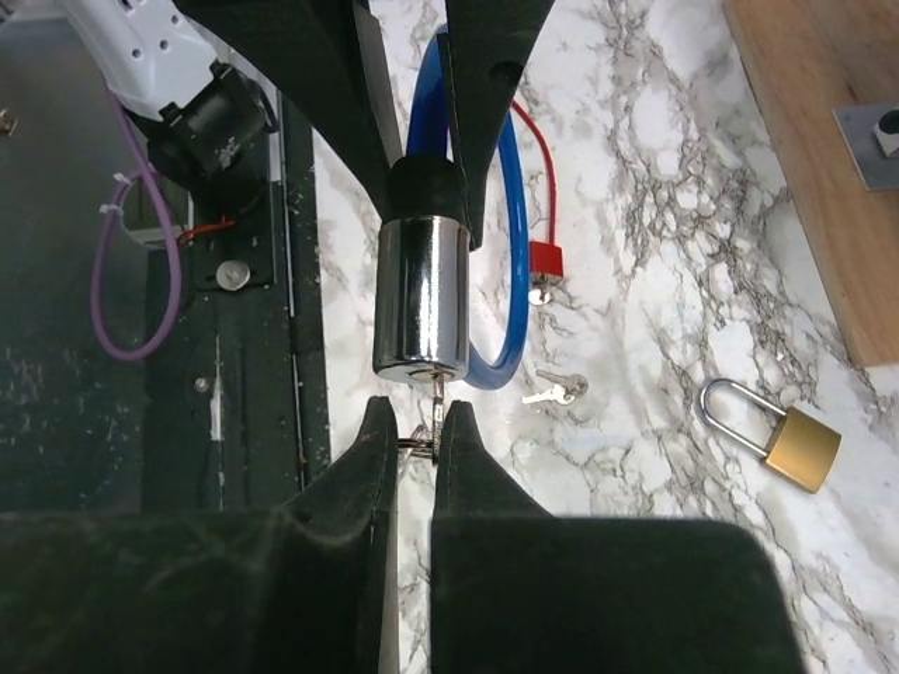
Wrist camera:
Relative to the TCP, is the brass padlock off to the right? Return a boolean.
True
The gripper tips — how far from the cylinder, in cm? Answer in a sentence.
The gap between the jaw tips and the cylinder is about 3 centimetres.
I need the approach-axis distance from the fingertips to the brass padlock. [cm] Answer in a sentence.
Along where the gripper points, the separation between its tips and the brass padlock is 14 centimetres.
